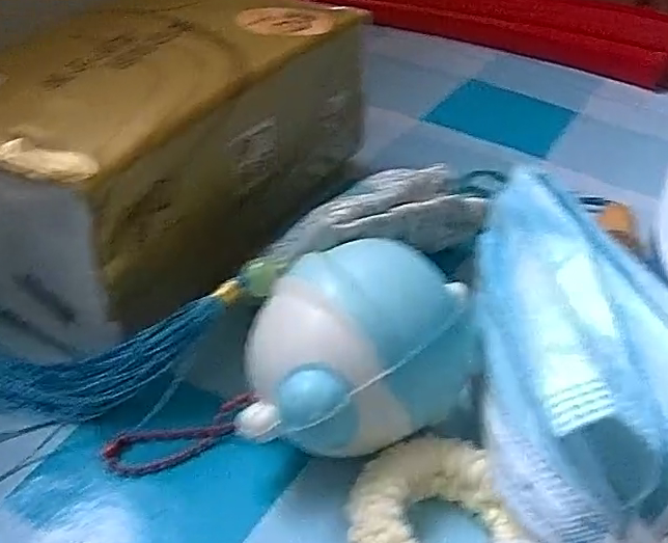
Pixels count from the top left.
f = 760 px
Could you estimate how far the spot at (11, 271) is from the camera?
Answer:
Approximately 19.8 centimeters.
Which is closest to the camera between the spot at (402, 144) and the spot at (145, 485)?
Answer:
The spot at (145, 485) is closer to the camera.
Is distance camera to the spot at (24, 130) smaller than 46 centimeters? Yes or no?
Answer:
Yes
